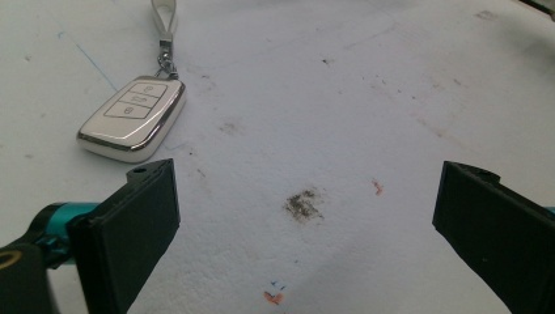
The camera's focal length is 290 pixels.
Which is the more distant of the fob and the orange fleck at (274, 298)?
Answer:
the fob
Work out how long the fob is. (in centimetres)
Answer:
around 6.8 centimetres
